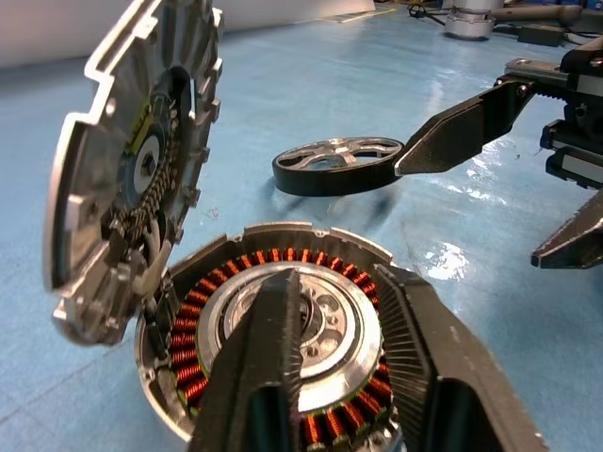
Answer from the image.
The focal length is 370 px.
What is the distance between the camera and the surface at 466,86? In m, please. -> It's roughly 0.465m from the lens.
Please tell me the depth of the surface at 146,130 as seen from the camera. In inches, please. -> I'd say 3.4in.
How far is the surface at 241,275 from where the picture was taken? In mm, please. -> I'd estimate 140mm.
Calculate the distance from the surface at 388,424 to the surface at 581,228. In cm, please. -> Roughly 8.2cm.
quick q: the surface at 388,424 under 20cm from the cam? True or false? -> True.
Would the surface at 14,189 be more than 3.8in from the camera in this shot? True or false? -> True.
